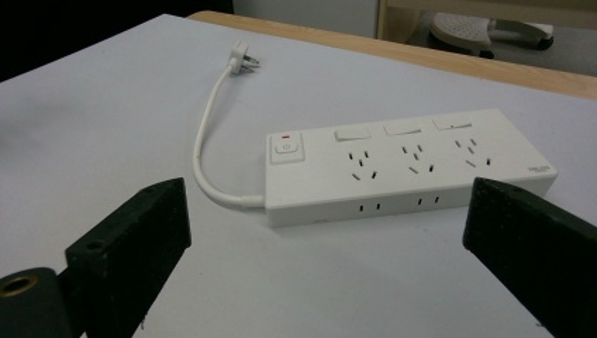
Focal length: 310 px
> Would the left arm have the shorter reach to the power strip, if arms stood at the photo's left and right edges?
No
> Tearing strips off a print of this image starting at its bottom, which of the power strip or the plug is torn away first?
The power strip
> Which would a tape measure from the camera show a bigger reading for, the plug or the power strip?
The plug
> In image pixels, stepping by dx = x of the power strip minus x of the plug moves you which way, right or left?
Right
> Suppose both were swapped for identical balls at the same spots. Which ball would appear larger, the plug or the power strip?
The power strip
> Suppose the image is mirrored top-to-bottom; is the power strip then positioned lower in it than the plug?
No
